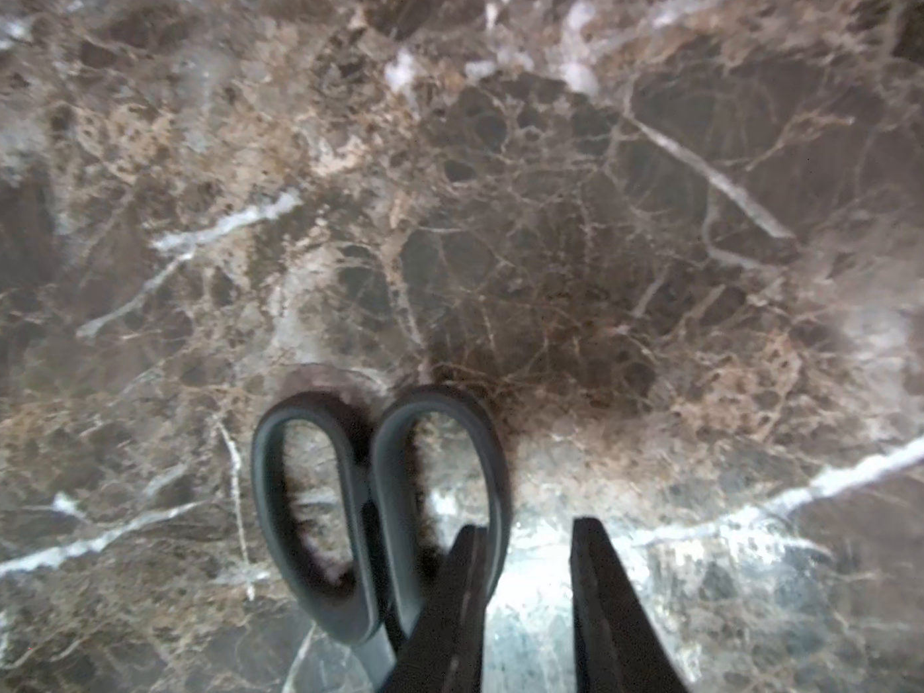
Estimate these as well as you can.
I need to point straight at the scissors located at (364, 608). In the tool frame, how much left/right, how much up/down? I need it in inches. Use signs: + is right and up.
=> (-1.7, -1.5)
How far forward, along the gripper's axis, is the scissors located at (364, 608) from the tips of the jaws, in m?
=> 0.010
